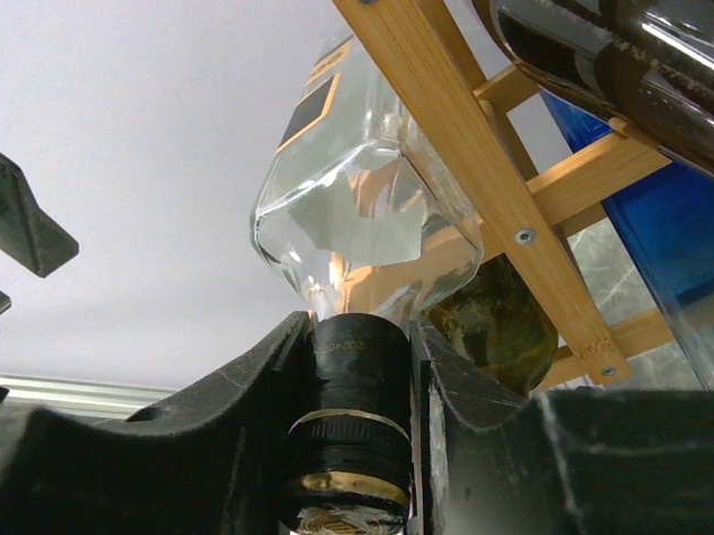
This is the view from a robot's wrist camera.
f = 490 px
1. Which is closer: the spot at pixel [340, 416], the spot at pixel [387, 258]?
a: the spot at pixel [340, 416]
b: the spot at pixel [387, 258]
a
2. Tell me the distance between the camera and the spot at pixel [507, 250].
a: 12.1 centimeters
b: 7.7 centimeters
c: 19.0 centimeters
c
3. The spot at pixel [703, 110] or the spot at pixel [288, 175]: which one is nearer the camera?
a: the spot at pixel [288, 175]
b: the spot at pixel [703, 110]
b
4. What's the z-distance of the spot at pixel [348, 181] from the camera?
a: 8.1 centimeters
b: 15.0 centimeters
b
